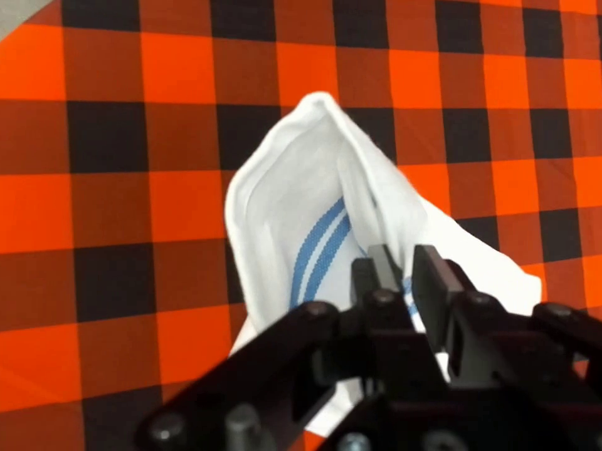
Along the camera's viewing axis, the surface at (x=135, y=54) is 0.266 m out.
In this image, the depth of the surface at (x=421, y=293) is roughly 0.160 m.
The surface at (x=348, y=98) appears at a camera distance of 0.302 m.
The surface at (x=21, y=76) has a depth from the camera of 0.249 m.
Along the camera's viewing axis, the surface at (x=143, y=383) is 0.255 m out.
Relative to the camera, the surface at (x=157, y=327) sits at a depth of 0.259 m.
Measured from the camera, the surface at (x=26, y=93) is 0.249 m away.
